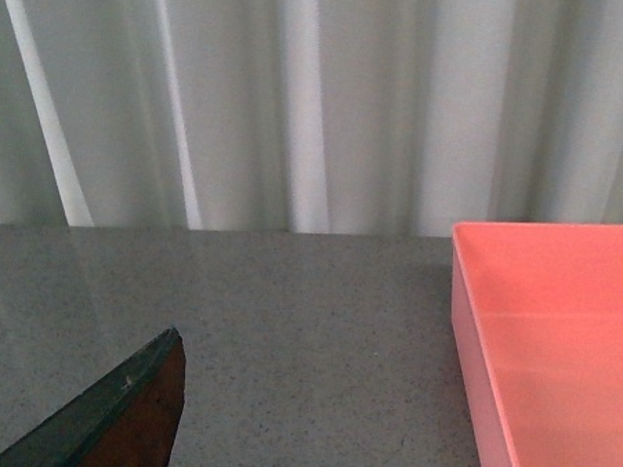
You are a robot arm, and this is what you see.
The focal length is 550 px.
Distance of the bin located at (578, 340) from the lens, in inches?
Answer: 20.4
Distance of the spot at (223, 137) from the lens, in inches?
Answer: 26.9
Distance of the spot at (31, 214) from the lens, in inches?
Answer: 31.1
